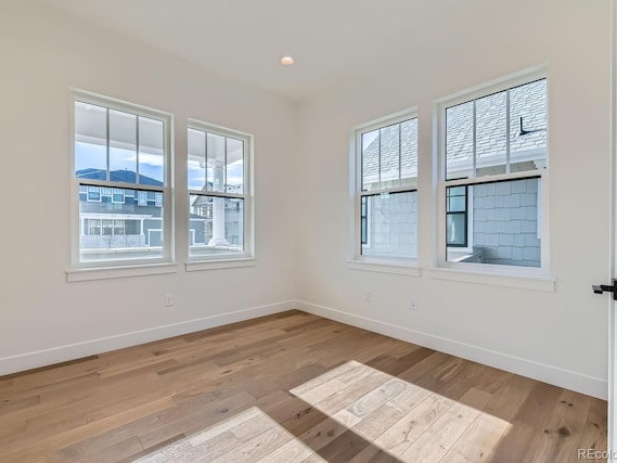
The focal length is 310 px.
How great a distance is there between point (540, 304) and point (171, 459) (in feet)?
8.74

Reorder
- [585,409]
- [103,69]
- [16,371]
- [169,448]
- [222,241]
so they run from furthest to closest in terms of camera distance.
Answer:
[222,241] > [103,69] > [16,371] > [585,409] > [169,448]

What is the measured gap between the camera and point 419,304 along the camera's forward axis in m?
3.11

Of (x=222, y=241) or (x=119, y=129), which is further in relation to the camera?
(x=222, y=241)

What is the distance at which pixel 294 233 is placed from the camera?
4.47m

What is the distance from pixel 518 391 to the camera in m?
2.21

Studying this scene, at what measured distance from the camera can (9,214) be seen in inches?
94.1

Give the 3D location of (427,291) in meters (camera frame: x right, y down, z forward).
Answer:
(1.17, 0.58, 3.05)

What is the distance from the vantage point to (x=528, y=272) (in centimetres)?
252

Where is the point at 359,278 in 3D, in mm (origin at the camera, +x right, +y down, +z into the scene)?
(602, 554, 3674)

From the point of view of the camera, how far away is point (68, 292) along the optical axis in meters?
2.66

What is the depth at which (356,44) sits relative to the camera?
3.12 metres

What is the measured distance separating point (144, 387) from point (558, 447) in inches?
102

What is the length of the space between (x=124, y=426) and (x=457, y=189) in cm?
317

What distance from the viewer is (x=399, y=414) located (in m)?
1.93

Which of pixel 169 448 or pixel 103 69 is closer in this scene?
pixel 169 448

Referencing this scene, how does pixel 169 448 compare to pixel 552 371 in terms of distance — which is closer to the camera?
pixel 169 448

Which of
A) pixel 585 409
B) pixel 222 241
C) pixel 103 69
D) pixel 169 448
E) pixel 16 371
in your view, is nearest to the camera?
pixel 169 448

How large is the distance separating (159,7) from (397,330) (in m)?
3.72

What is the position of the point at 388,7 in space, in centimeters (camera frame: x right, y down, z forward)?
(67, -188, 259)

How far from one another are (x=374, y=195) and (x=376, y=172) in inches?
10.7

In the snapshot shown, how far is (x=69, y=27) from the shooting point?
265 cm

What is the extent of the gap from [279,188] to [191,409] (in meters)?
2.92
